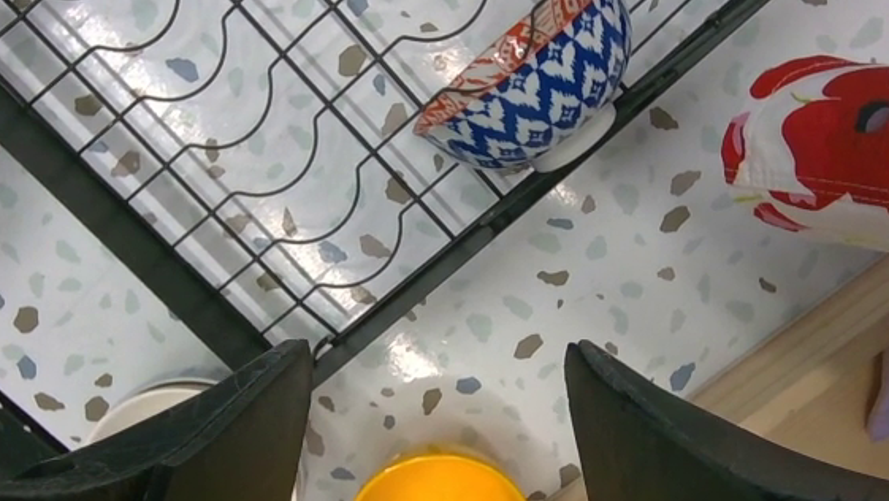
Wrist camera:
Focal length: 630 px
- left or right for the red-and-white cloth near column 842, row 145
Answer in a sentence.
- Aligning the TCP with the red-and-white cloth near column 842, row 145 requires a shift to the right.
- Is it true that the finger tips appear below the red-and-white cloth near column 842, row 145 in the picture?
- Yes.
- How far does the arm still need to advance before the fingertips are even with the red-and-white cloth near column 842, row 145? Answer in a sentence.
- The red-and-white cloth near column 842, row 145 lies ahead of the gripper tips, along the gripper axis, by 2.4 in.
